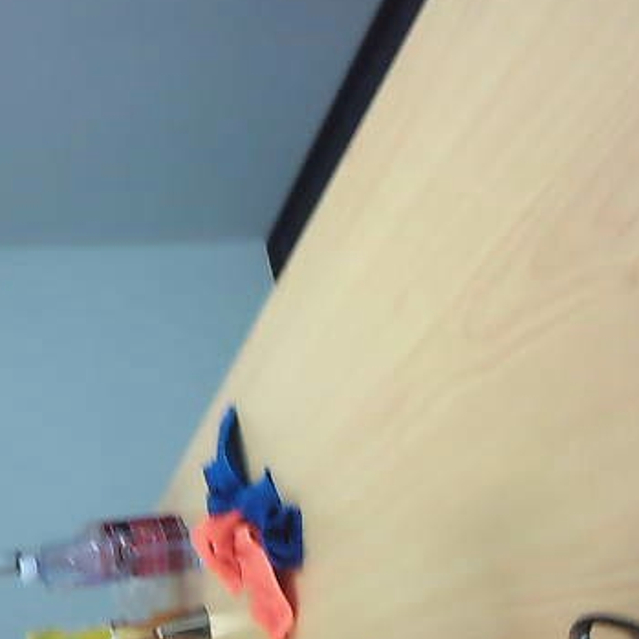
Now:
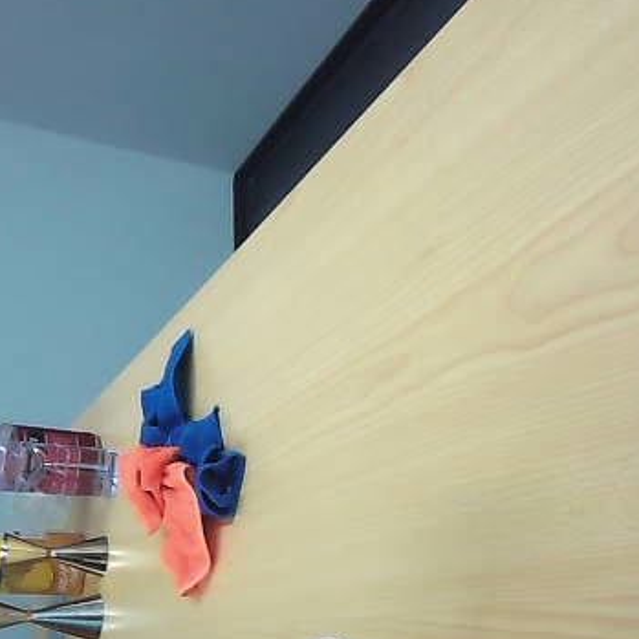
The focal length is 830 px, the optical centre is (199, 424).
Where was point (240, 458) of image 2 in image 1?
[296, 511]
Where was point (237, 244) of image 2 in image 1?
hidden
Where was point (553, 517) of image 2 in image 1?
[543, 509]
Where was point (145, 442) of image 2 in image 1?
[213, 514]
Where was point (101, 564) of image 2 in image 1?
[206, 634]
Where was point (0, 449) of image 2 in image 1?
[92, 547]
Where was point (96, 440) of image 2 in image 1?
[177, 519]
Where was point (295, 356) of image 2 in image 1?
[319, 409]
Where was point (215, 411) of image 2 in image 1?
[266, 472]
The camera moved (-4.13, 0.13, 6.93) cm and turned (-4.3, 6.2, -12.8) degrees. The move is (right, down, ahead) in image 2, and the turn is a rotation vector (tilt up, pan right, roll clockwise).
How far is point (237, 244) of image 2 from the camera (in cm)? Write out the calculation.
Same point in image 1: hidden, so can't triangulate
Depth by eye ≈ 248.2 cm
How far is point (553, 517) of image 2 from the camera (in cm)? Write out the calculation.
Same point in image 1: (543, 509)
Lens distortion: small
Corrected for the turn = (543, 509) rotated by (4.3, -6.2, 12.8) degrees = (421, 506)
Shift in x = 421 − 553 = -132 px
Pixels from centre = 421 − 199 = 222 px
Depth = (focal length × move right − pixels from centre × move ahead) / shift = (830 × (-4.13) − 222 × 6.93) / (-132) = (-3427.9 − 1538.46) / (-132) = -4966.36 / (-132) = 37.6 cm
